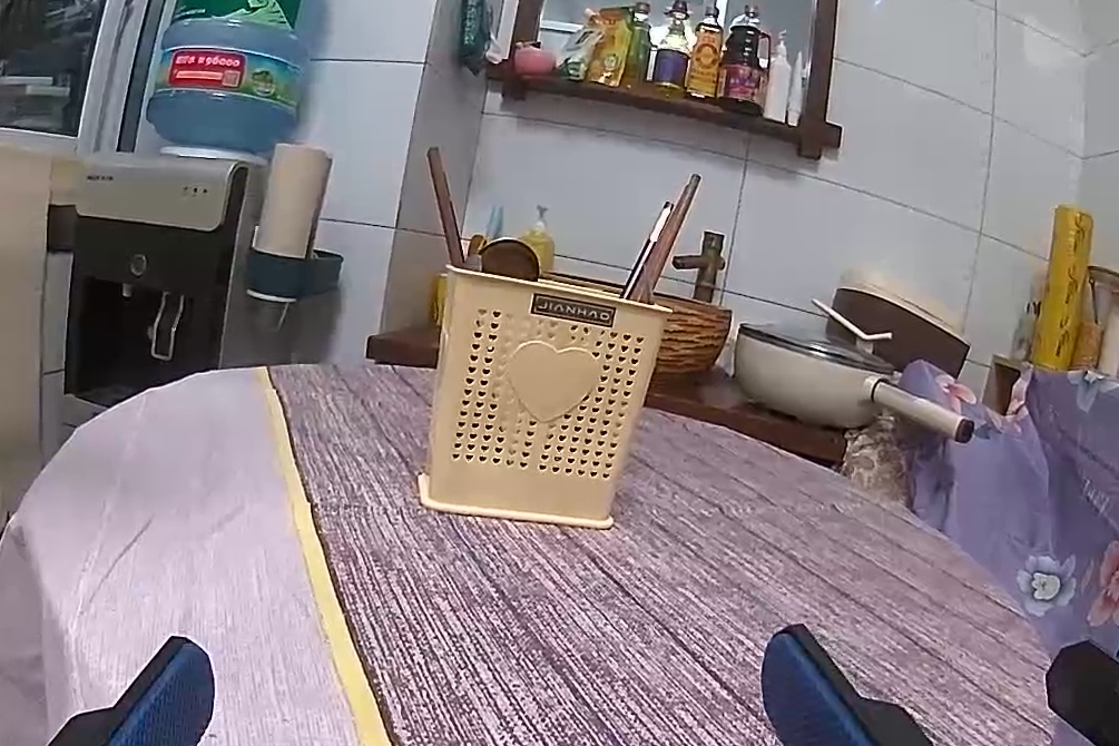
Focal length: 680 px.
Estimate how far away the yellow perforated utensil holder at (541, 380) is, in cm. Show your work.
Actual size ≈ 13.1 cm
Edges: (435, 387), (637, 414)
Apparent size = √((637 - 435)² + (414 - 387)²) = 204 px
Depth = focal length × actual size / apparent size = 680 × 13.1 / 204 = 43.7 cm
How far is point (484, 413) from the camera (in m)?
0.42
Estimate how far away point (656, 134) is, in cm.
133.2
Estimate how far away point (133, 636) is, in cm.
24.5
